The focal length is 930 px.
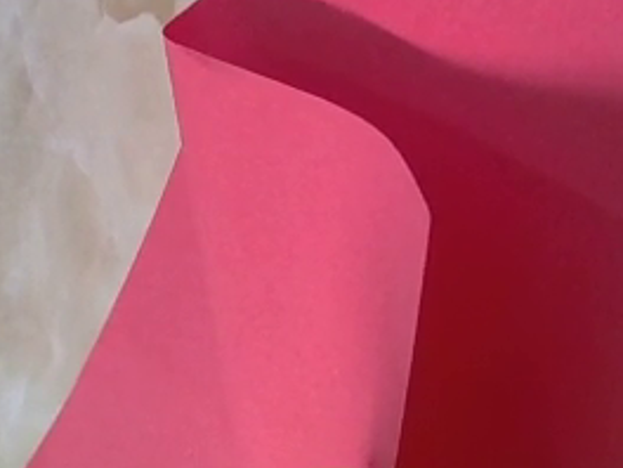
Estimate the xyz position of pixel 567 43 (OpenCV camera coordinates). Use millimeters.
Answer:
(25, -18, 87)

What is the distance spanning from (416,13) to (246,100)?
0.115 feet

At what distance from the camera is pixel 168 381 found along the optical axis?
0.481ft

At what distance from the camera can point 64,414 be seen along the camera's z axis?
0.176m

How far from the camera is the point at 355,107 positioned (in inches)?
4.39

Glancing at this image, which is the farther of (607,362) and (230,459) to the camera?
(230,459)

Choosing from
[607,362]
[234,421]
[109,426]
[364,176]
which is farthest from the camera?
[109,426]

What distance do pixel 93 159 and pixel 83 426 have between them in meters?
0.048

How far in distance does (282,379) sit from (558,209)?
4.9 cm

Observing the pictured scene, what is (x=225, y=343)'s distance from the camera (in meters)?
0.134

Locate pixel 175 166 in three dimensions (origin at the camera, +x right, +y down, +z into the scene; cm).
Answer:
(-2.1, -1.1, 15.0)

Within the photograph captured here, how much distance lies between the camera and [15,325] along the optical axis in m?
0.198

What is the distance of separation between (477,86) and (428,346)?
1.10 inches

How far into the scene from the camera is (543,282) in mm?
89

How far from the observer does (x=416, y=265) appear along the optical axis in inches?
4.00

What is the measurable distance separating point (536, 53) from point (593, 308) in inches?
1.01

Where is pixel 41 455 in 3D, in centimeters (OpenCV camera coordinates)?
(-5.1, 4.2, 18.3)

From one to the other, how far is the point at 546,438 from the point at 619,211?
23 millimetres

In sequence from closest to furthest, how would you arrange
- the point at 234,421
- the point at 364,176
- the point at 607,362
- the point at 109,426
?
the point at 607,362
the point at 364,176
the point at 234,421
the point at 109,426

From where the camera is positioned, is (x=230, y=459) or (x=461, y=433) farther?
(x=230, y=459)

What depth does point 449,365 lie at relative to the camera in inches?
3.82

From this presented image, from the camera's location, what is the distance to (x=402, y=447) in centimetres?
10.1

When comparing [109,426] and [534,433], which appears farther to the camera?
[109,426]
